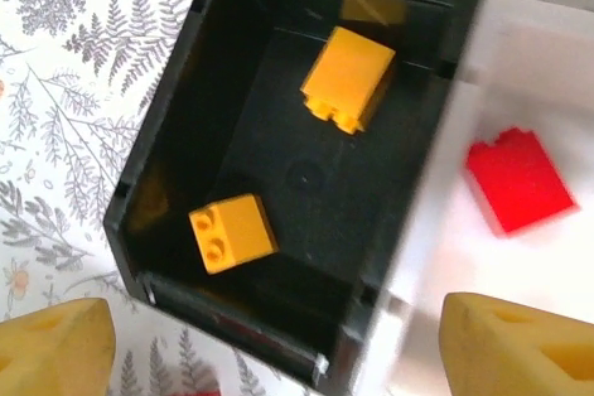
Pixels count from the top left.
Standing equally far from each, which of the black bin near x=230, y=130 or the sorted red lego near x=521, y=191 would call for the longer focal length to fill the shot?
the sorted red lego

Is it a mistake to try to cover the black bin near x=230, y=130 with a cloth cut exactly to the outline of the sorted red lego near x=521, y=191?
yes

